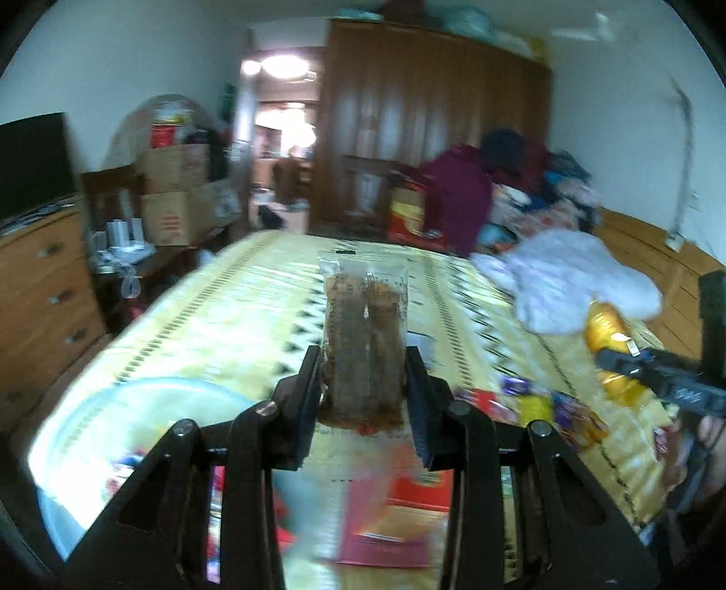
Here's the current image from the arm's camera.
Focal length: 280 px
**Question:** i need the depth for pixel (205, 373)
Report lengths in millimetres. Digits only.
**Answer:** 455

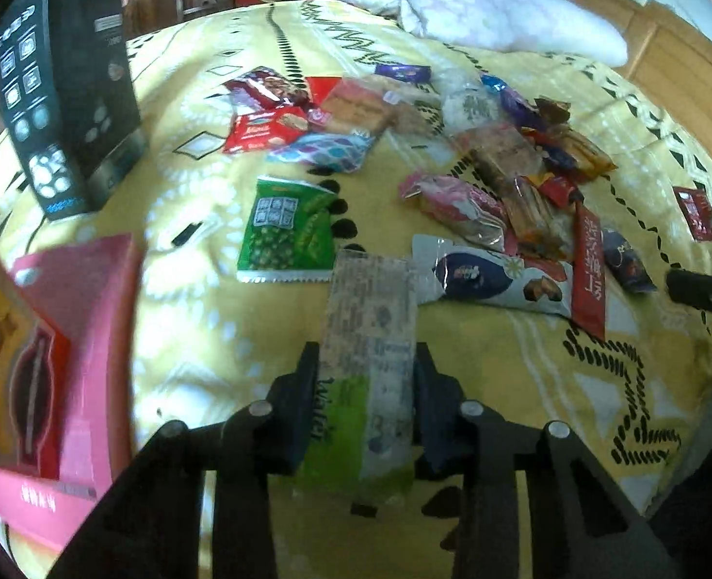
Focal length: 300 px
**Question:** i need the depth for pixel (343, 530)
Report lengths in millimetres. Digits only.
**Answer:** 78

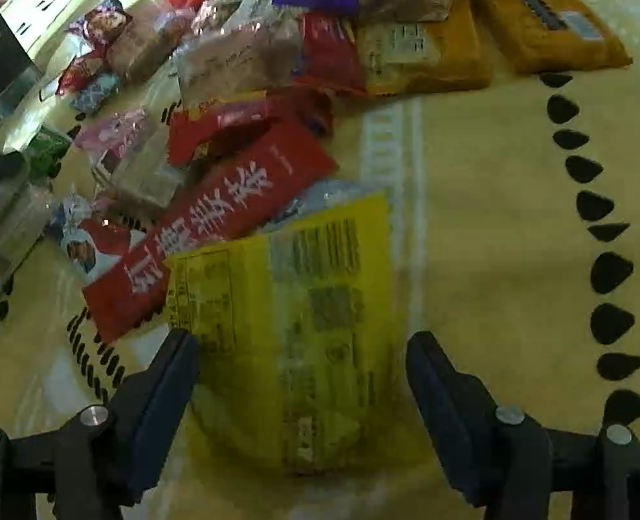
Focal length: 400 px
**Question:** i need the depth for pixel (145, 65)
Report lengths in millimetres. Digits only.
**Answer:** 256

